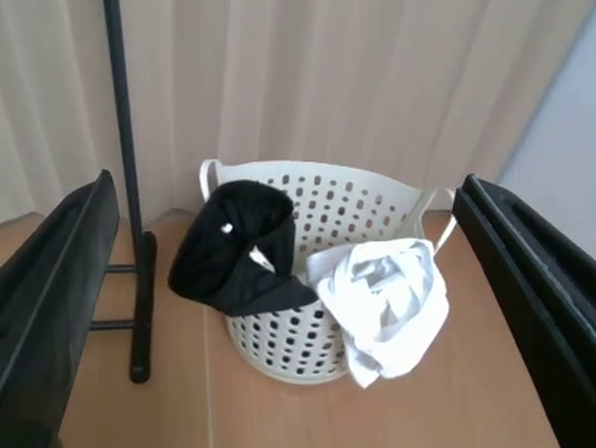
Q1. Depth estimate for the surface at 212,341, please.
A1. 102.3cm

Q2. Give me the difference in range between the surface at 267,155 and the surface at 270,244, the first being farther.
A2. 45.4cm

Q3. Camera-to-surface at 393,304 range?
A3. 74.7cm

Q4. Which lies at a shorter distance from the camera: the surface at 391,295 or the surface at 2,138?
A4. the surface at 391,295

